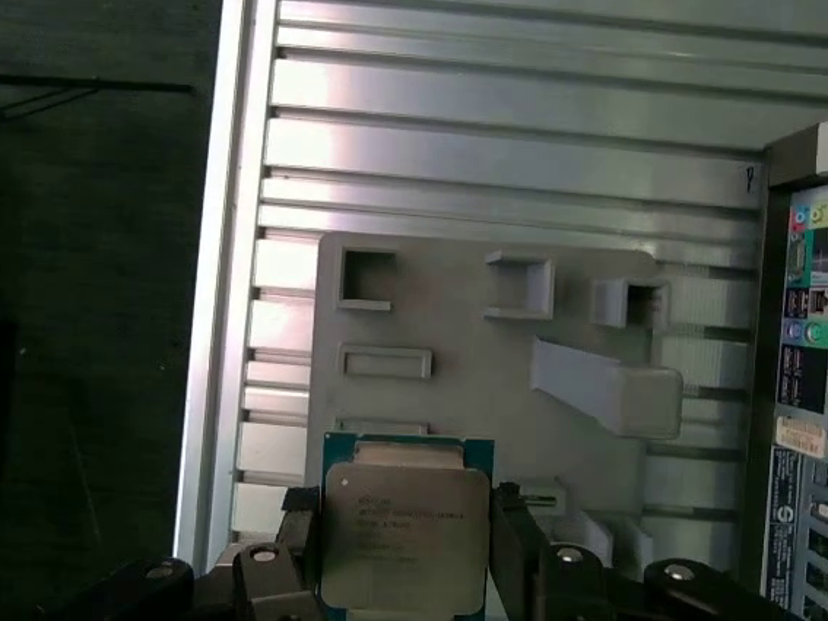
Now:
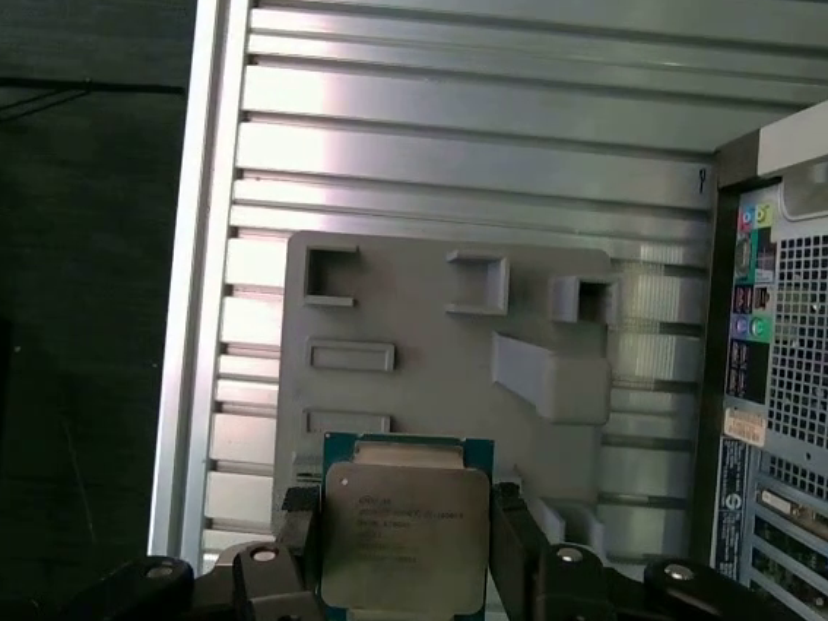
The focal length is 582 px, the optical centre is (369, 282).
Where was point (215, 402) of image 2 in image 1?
[242, 410]
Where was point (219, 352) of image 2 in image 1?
[247, 358]
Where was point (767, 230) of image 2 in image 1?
[824, 230]
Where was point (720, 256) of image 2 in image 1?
[771, 258]
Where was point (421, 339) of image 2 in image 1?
[458, 345]
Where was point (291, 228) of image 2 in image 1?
[321, 229]
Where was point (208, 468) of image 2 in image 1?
[235, 479]
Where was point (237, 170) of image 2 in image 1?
[265, 168]
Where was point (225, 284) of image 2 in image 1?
[253, 287]
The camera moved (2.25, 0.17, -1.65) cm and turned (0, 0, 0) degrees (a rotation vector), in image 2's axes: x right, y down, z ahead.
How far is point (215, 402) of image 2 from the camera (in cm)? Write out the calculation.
Match in image 1: (242, 410)
Lens distortion: small
Without the rotation = (242, 410) rotated by (0, 0, 0) degrees = (242, 410)
Disparity in x = 242 - 215 = 27 px
Pixels from centre = 242 - 369 = -127 px
Depth = (focal length · move right - pixels from centre · move ahead) / disparity = (582 · 2.25 - (-127) · (-1.65)) / 27 = (1309.5 - 209.55) / 27 = 1099.95 / 27 = 40.7 cm
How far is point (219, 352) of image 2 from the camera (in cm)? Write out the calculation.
Match in image 1: (247, 358)
Lens distortion: small
Without the rotation = (247, 358) rotated by (0, 0, 0) degrees = (247, 358)
Disparity in x = 247 - 219 = 28 px
Pixels from centre = 247 - 369 = -122 px
Depth = (focal length · move right - pixels from centre · move ahead) / disparity = (582 · 2.25 - (-122) · (-1.65)) / 28 = (1309.5 - 201.3) / 28 = 1108.2 / 28 = 39.6 cm
